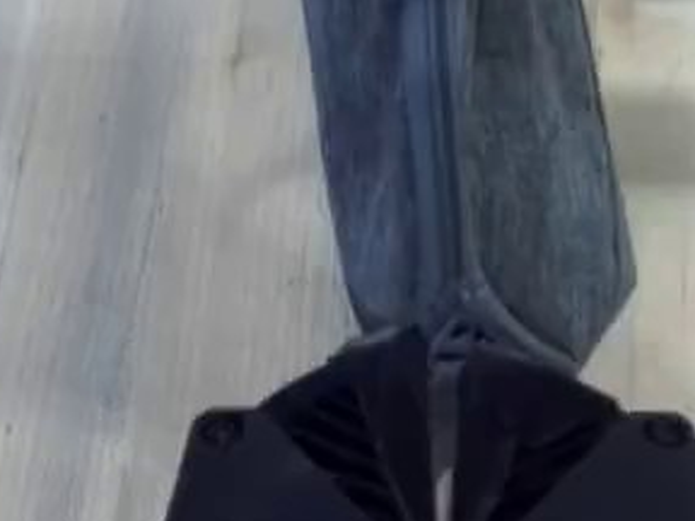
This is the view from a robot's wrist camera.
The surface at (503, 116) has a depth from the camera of 0.22 m.
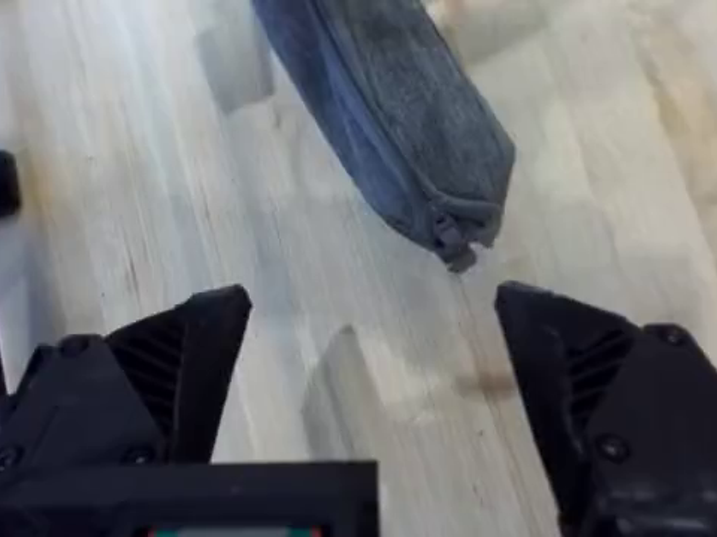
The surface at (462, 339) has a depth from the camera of 0.31 m.
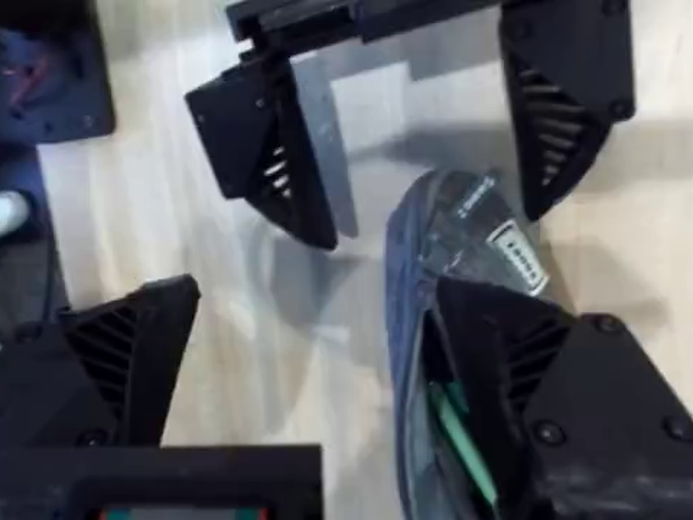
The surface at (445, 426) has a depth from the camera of 0.32 m.
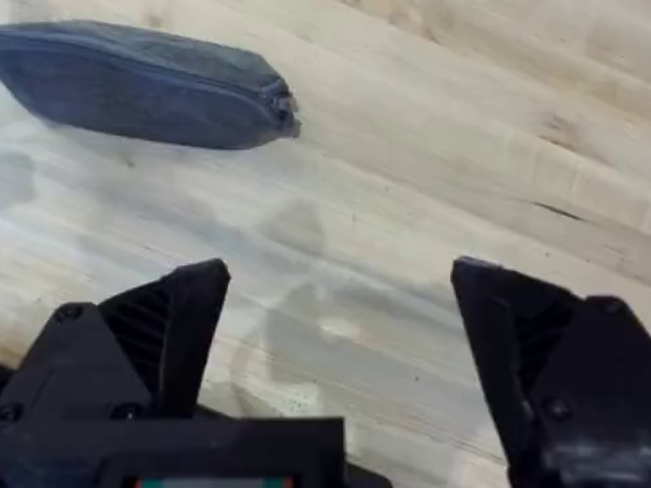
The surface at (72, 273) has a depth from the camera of 0.43 m.
